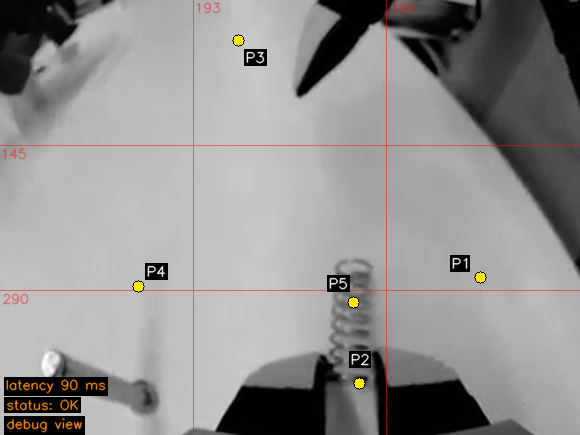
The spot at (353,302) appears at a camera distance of 0.129m.
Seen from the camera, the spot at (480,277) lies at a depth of 0.127m.
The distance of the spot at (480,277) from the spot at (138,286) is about 0.172m.
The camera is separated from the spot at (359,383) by 0.110m.
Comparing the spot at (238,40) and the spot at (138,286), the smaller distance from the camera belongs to the spot at (138,286).
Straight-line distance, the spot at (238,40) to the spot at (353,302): 0.340m.
